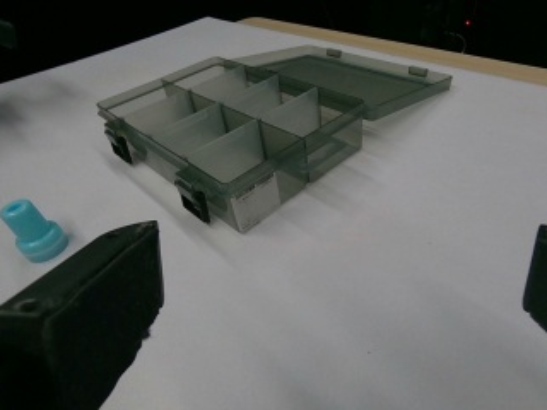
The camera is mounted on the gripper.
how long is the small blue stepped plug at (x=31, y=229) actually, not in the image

Tip to tip, the small blue stepped plug at (x=31, y=229) measures about 1.7 inches.

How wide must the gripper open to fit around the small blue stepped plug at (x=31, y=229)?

Measured across, the small blue stepped plug at (x=31, y=229) comes to 0.9 inches.

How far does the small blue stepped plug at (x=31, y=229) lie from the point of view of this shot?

The small blue stepped plug at (x=31, y=229) lies at roughly 9.1 inches from the camera.

